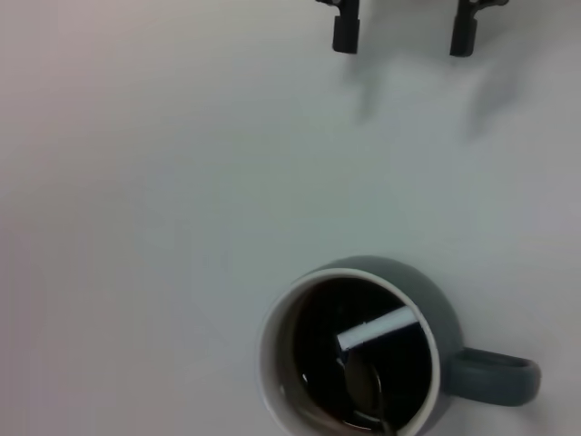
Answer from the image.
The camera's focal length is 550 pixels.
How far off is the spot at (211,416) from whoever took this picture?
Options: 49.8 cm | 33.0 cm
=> 33.0 cm
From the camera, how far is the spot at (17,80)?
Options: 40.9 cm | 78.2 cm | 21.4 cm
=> 40.9 cm
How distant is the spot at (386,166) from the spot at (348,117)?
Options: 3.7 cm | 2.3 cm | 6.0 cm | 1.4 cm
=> 3.7 cm
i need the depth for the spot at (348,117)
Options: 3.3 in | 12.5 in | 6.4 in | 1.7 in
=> 12.5 in
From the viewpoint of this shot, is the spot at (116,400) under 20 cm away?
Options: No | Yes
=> No
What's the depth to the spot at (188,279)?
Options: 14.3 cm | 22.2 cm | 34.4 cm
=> 34.4 cm
